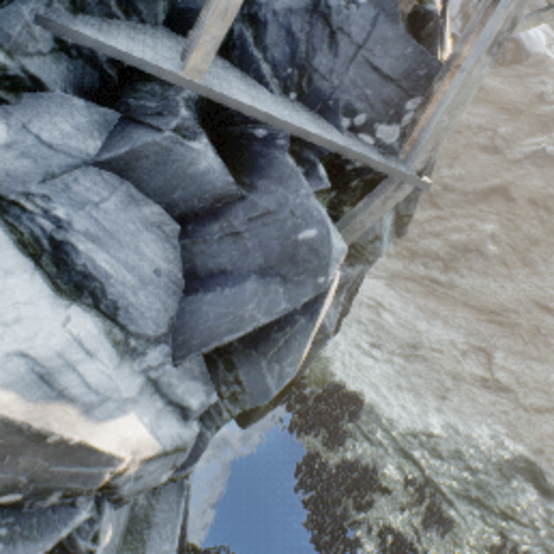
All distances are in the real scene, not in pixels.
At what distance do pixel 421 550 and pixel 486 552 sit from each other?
1446mm

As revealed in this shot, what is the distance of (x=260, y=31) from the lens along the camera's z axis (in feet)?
30.8

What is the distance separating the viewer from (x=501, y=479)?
16.4 meters

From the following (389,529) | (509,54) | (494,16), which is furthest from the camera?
(509,54)

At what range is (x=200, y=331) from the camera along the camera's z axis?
8.68m

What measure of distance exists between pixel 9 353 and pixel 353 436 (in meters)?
10.8

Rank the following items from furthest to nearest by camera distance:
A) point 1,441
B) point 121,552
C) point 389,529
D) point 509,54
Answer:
point 509,54 → point 389,529 → point 121,552 → point 1,441

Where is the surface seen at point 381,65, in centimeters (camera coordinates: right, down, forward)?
(150, -303, 938)

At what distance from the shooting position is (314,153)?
8994 mm

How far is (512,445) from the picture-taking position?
17.4m

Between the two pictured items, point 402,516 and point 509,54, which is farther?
point 509,54

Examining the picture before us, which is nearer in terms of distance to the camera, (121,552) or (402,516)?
(121,552)

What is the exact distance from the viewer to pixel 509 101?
31.2 m

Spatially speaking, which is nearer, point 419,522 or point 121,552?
point 121,552

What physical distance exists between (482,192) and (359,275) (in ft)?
42.5

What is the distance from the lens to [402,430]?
660 inches

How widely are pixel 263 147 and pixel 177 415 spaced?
3.38 meters

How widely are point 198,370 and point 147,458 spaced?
1284mm

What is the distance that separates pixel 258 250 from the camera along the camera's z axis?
8.72 metres

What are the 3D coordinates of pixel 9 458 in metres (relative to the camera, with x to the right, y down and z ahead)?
(-2.29, 1.46, 6.64)

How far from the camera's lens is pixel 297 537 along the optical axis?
1331cm

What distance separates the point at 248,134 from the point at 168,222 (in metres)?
1.53

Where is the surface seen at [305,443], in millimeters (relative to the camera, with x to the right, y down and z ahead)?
(654, 3225, 15361)
